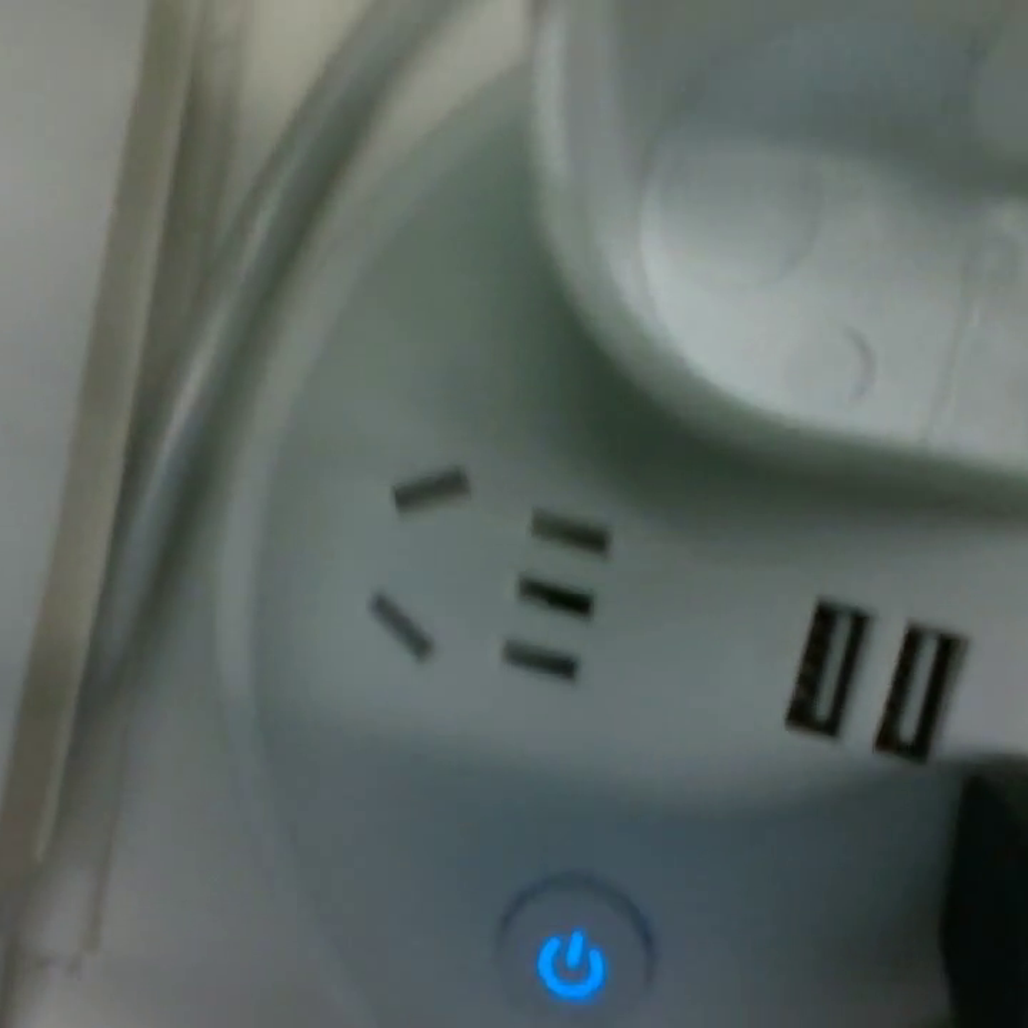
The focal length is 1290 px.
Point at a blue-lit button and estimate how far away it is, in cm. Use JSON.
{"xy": [577, 937], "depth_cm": 12.8}
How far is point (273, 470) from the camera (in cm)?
12.8
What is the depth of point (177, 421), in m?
0.142
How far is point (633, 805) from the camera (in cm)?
12.7
